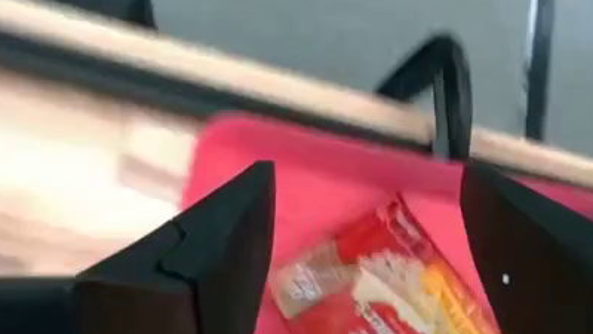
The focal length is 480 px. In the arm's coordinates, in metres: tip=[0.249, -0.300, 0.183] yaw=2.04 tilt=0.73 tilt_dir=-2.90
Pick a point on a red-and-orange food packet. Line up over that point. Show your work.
Red-and-orange food packet: pixel (387, 305)
Going straight down, the gripper lands at: (278, 239)
Offset right in the image ≈ 0.060 m
Offset up in the image ≈ -0.036 m
Image right, in the arm's axes = (cos(yaw), sin(yaw)) = (cos(2.04), sin(2.04)) = (-0.452, 0.892)
Image up, in the arm's axes = (-sin(yaw), cos(yaw)) = (-0.892, -0.452)
Move = offset right × image right + offset up × image up = 0.060 × (-0.452, 0.892) + (-0.036) × (-0.892, -0.452) = (0.005, 0.070) m
Goal = tip + move = (0.249, -0.300) + (0.005, 0.070) = (0.254, -0.230) m
Length of the move = √(0.005² + 0.070²) = 0.070 m
Lined up before moving (within 0.02 m)? 0.070 ≥ 0.02, so no
